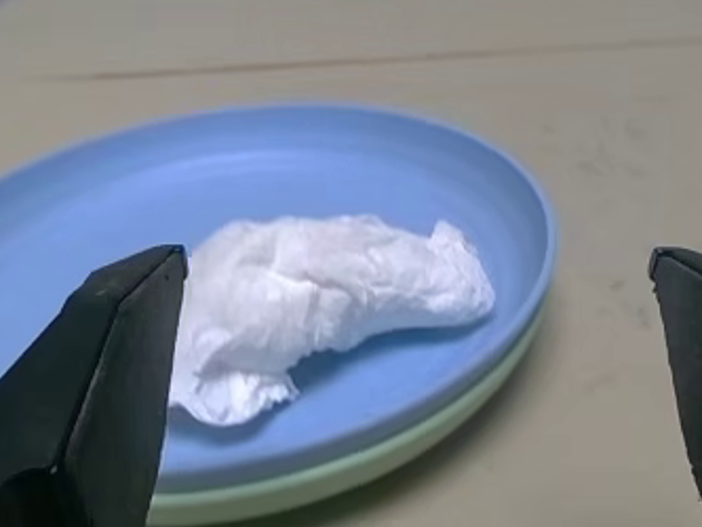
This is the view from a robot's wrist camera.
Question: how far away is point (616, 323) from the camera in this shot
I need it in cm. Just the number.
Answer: 24.6

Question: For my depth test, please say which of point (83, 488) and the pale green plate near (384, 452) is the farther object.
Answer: pale green plate near (384, 452)

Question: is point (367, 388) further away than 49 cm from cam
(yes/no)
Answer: no

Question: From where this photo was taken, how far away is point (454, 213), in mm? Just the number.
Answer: 267

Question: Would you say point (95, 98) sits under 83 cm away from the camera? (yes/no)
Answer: yes

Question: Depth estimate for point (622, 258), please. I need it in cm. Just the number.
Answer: 27.7

